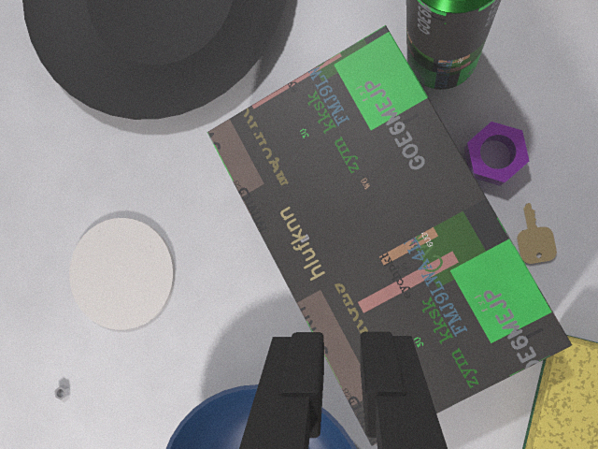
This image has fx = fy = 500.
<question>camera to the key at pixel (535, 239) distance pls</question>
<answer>~351 millimeters.</answer>
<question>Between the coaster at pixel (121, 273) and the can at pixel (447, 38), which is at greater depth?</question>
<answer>The coaster.</answer>
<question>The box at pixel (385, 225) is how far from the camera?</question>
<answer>~312 millimeters.</answer>
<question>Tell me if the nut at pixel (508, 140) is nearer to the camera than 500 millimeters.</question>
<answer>Yes.</answer>
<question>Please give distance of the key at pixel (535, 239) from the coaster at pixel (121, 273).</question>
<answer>~322 millimeters.</answer>
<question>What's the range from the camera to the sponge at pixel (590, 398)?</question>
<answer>~320 millimeters.</answer>
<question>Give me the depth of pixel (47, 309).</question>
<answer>~437 millimeters.</answer>
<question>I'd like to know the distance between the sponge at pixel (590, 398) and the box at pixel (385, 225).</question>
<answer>~180 millimeters.</answer>
